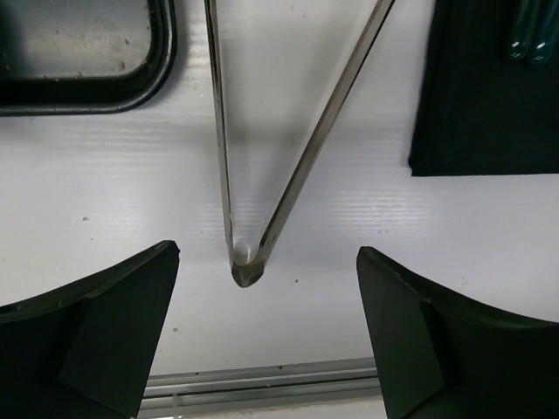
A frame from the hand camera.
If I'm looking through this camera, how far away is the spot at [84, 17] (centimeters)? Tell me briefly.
The spot at [84, 17] has a depth from the camera of 17 centimeters.
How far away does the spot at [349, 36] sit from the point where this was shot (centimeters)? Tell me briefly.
The spot at [349, 36] is at a depth of 19 centimeters.
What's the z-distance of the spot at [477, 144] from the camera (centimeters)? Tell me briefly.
The spot at [477, 144] lies at roughly 21 centimeters from the camera.
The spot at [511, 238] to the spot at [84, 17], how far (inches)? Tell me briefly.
From the spot at [511, 238] to the spot at [84, 17] it is 12 inches.
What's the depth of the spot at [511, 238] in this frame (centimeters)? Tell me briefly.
The spot at [511, 238] is at a depth of 26 centimeters.
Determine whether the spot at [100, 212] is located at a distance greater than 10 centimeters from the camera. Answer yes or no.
yes
